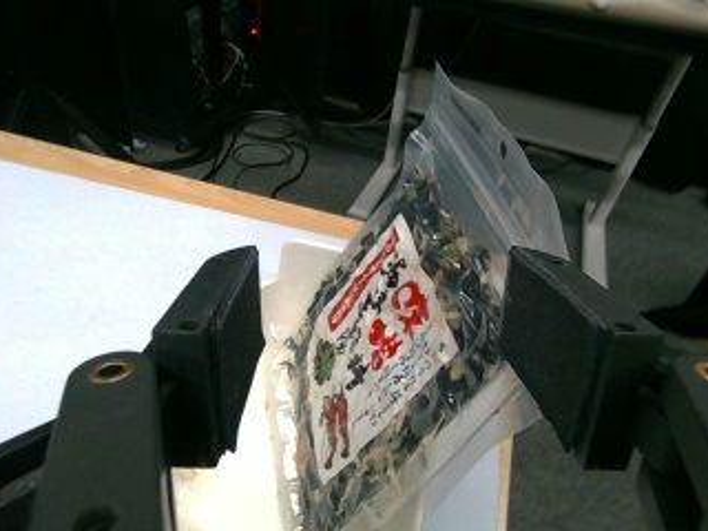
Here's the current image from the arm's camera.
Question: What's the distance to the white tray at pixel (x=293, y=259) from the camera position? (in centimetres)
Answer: 34.2 centimetres.

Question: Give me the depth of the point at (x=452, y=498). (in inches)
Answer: 12.4 inches.

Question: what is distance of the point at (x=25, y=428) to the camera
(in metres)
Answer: 0.313 metres.

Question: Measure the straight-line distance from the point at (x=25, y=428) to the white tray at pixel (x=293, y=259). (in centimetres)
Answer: 21.1 centimetres.

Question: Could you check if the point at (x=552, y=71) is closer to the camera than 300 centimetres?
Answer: Yes.

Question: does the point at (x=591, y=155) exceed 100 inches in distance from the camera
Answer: No.

